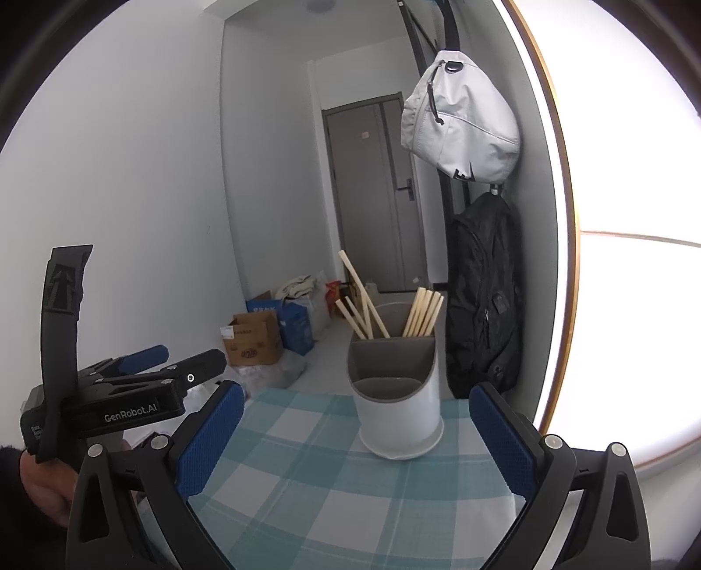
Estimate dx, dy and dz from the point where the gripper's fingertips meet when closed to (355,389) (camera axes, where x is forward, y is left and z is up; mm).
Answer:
(164, 5, -60)

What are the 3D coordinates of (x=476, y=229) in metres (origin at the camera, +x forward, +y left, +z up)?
(0.463, -0.223, 0.141)

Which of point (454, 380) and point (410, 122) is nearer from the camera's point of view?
point (410, 122)

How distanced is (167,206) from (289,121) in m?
1.50

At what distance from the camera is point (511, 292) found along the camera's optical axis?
1.499 feet

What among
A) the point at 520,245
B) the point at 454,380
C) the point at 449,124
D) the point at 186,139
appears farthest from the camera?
the point at 186,139

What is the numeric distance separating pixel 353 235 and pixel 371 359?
8.072ft

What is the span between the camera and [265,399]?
46.4 centimetres

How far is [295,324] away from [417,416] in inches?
50.65

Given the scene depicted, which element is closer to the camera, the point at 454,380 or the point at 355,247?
the point at 454,380

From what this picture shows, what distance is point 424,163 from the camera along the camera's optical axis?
2.21 metres

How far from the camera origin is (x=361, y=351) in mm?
338

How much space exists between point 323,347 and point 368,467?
1.39 metres

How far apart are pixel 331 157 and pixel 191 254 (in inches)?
75.57

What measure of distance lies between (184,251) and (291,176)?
1246 millimetres

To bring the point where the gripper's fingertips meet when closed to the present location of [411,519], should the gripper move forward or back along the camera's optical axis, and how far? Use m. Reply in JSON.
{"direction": "forward", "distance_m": 0.080}

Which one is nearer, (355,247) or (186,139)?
(186,139)

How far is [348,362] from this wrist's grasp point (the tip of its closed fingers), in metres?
0.19

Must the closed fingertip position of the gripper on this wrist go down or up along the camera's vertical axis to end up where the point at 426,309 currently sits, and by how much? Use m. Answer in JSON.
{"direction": "up", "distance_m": 0.030}

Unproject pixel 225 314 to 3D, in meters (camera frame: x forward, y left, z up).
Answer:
(1.316, 0.708, -0.055)

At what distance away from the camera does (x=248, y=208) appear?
1522 mm

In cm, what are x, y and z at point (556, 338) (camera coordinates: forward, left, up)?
(31.3, -28.8, -5.0)

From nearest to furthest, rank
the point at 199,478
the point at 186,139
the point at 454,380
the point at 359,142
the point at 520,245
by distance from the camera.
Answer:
the point at 199,478, the point at 520,245, the point at 454,380, the point at 186,139, the point at 359,142

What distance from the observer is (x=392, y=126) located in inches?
85.56

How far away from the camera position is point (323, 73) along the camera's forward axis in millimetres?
2114

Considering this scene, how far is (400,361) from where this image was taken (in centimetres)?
32.6

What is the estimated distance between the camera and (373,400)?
0.28 metres
